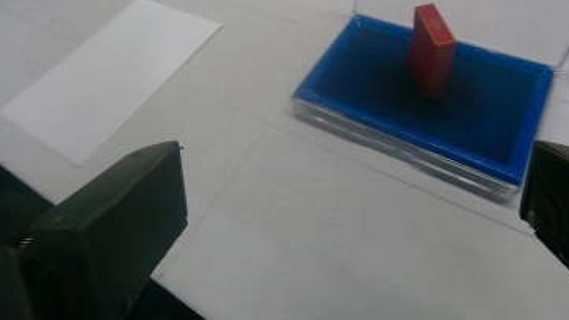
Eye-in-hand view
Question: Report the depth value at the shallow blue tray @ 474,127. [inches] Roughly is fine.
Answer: The depth is 7 inches.

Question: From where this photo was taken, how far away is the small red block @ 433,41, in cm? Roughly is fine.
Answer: Roughly 17 centimetres.

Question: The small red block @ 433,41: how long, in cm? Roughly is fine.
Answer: I'd guess 5 centimetres.

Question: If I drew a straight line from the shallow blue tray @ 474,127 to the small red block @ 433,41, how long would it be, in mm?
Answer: My estimate is 54 millimetres.

